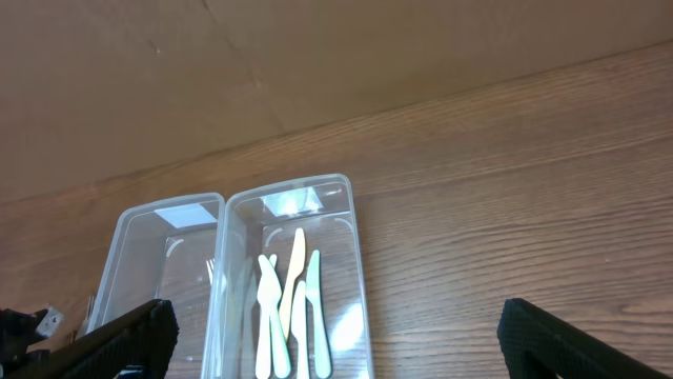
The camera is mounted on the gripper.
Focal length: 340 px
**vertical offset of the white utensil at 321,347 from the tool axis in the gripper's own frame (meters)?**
Down: 0.309 m.

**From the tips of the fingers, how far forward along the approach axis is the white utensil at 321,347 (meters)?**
0.251 m.

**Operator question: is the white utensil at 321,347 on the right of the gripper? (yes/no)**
No.

